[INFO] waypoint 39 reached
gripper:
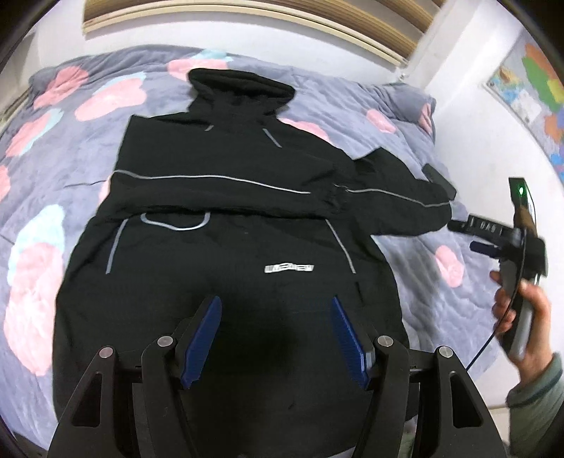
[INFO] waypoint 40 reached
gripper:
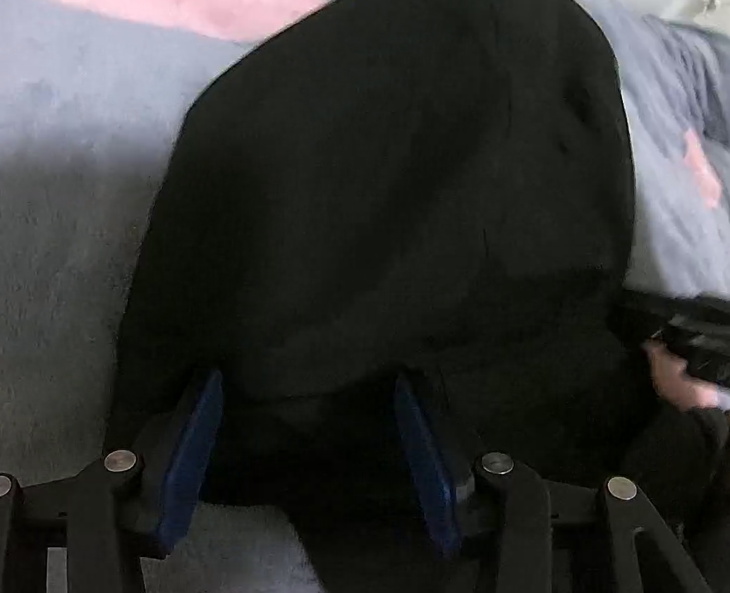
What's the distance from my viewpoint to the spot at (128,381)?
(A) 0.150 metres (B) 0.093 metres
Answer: (B) 0.093 metres
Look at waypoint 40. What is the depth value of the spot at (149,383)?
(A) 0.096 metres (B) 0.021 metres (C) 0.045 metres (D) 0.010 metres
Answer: (A) 0.096 metres
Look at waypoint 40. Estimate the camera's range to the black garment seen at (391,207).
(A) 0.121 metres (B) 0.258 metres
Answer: (A) 0.121 metres
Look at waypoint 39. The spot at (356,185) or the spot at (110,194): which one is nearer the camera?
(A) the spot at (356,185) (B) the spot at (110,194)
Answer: (B) the spot at (110,194)
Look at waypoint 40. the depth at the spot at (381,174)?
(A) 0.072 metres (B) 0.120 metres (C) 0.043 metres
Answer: (B) 0.120 metres
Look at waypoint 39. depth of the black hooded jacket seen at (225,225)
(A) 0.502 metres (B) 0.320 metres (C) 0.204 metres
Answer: (B) 0.320 metres
